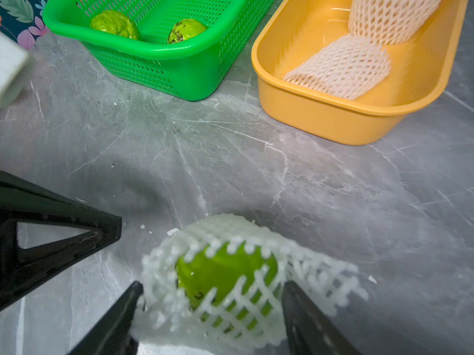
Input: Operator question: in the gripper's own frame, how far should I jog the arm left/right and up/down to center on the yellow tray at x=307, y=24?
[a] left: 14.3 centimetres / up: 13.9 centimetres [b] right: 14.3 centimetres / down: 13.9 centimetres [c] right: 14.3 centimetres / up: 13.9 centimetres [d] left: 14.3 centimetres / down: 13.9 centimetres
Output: [c]
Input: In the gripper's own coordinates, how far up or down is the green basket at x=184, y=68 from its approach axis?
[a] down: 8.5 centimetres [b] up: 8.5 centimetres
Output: [b]
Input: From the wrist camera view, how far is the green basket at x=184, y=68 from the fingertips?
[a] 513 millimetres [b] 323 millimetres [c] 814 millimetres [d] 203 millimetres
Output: [d]
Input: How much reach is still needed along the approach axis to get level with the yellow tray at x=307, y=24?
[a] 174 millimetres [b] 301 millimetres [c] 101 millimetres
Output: [b]
